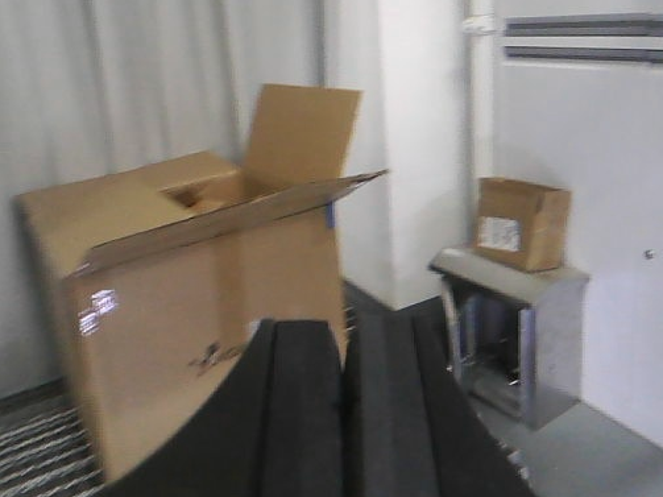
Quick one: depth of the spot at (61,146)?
157.2 cm.
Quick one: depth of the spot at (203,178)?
156.1 cm.
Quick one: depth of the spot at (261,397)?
8.9 cm.
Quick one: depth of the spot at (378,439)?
8.1 cm.
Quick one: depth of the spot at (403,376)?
9.4 cm.
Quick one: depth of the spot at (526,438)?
160.9 cm.
